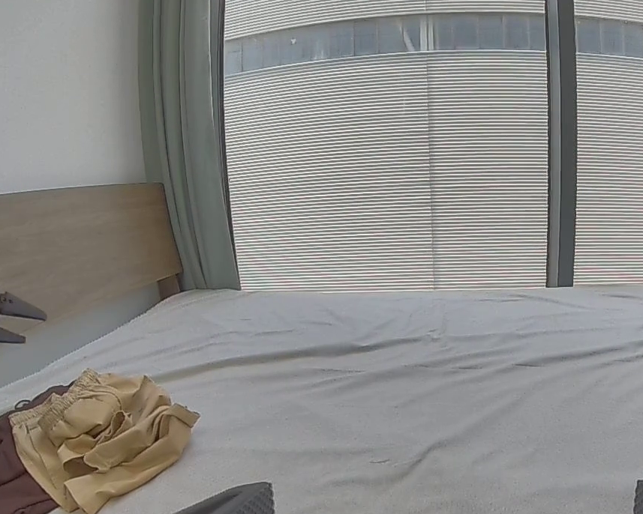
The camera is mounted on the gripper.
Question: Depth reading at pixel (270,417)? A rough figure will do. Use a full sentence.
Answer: From the look of it, pixel (270,417) is 0.7 meters from the camera.

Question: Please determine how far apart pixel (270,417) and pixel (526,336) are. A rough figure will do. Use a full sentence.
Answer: In the real scene, pixel (270,417) and pixel (526,336) are separated by 0.6 meters, point to point.

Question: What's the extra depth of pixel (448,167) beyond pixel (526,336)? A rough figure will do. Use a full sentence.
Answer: Depth-wise, pixel (448,167) exceeds pixel (526,336) by 0.6 meters.

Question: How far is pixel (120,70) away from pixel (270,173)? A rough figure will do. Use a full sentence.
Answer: Measured point to point, pixel (120,70) and pixel (270,173) are 0.8 meters apart.

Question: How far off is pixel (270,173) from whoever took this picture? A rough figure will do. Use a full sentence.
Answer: Along the camera's viewing axis, pixel (270,173) is 1.7 meters out.

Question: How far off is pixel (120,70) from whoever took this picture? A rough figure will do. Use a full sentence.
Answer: Pixel (120,70) sits 1.6 meters from the camera.

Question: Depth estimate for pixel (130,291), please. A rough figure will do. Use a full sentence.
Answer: The camera is separated from pixel (130,291) by 1.5 meters.

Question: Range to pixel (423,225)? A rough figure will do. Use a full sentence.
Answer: The image puts pixel (423,225) at a depth of 1.6 meters.

